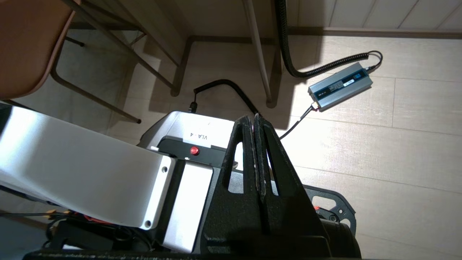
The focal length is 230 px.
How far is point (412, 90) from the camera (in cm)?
89.8
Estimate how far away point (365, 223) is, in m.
0.856
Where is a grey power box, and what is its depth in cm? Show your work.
Location: (336, 89)
Edge pixels: (313, 100), (367, 73)
Apparent size = √((367 - 313)² + (100 - 73)²) = 60 px
Physical size ≈ 22.5 cm
Depth = focal length × physical size / apparent size = 230 × 22.5 / 60 = 86.2 cm
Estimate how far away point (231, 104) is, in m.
1.068
